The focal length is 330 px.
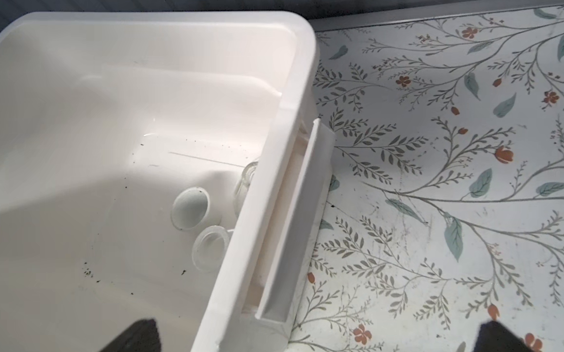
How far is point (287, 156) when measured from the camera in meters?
0.17

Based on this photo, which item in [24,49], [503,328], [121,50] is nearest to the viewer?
[503,328]

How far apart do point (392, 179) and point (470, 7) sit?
234mm

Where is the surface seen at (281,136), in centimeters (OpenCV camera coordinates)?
(0.0, -2.0, 17.5)

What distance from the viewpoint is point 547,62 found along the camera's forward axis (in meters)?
0.30

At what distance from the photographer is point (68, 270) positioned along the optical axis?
40.6 cm

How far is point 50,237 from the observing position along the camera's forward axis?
1.214 feet

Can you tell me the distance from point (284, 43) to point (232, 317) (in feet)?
0.52

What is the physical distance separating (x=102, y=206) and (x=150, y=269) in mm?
106

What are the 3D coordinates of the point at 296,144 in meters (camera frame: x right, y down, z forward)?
(0.008, -0.017, 0.178)

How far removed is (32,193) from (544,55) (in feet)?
1.75

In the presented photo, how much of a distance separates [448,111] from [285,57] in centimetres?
19.6

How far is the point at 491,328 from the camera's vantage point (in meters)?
0.09

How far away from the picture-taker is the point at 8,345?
21.6 cm

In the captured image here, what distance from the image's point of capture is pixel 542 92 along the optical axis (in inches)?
11.48

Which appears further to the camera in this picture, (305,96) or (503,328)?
(305,96)

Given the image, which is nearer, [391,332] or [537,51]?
[391,332]

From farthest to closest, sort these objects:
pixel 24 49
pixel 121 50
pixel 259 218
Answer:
pixel 24 49 > pixel 121 50 > pixel 259 218

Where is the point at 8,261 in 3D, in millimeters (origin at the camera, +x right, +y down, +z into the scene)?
(-247, 72, 334)

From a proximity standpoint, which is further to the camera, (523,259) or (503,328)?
(523,259)

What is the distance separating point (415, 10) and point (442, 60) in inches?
3.66

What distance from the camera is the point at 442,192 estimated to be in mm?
296

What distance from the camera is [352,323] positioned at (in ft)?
0.95
